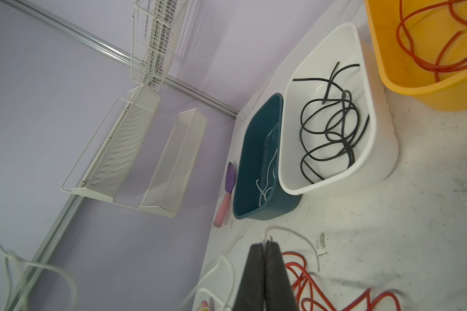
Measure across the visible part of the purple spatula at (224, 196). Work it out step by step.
Actual size ≈ 18.7 cm
Edge pixels: (217, 227), (233, 165)
Apparent size = √((233 - 217)² + (227 - 165)²) = 64 px
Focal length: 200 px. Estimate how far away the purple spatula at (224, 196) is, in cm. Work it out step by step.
Depth = focal length · actual size / apparent size = 200 · 18.7 / 64 = 58.4 cm
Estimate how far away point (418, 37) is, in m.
0.26
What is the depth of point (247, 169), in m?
0.48
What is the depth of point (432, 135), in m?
0.21
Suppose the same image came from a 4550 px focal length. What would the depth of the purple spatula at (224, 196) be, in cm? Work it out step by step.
Depth = focal length · actual size / apparent size = 4550 · 18.7 / 64 = 1329.5 cm
